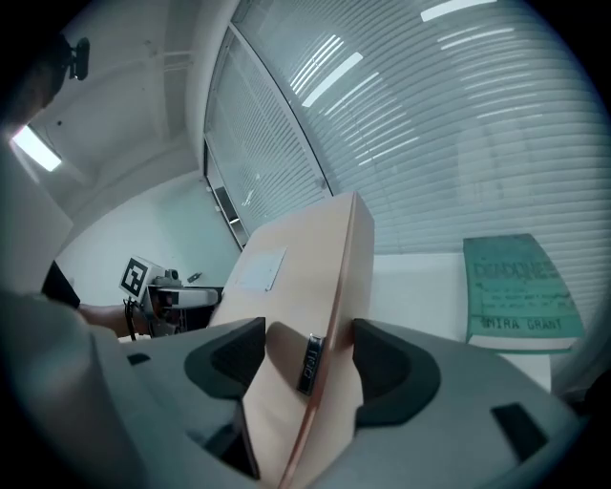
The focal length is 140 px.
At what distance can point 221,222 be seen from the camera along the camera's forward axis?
6.678ft

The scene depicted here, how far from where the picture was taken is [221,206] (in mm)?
2036

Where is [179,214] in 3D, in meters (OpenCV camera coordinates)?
(-1.890, -0.446, 1.706)

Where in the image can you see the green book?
(520, 287)

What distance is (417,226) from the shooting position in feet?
1.09

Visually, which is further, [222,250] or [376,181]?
[222,250]

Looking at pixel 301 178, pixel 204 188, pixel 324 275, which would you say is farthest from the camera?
pixel 204 188

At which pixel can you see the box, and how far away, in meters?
[295,258], 0.117 meters

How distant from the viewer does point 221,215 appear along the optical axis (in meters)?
2.05

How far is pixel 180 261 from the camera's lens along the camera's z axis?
168.3 cm

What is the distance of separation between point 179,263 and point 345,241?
8.007 ft

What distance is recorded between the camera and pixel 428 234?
317mm

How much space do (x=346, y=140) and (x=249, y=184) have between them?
751 millimetres

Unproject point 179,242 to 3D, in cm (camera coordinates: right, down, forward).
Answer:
(-183.2, -3.4, 169.6)

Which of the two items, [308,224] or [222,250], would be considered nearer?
[308,224]

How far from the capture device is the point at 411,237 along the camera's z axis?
35.5cm

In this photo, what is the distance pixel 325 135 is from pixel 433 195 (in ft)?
1.17

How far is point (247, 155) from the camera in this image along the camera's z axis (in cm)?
76.1

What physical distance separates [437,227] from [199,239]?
2470 millimetres
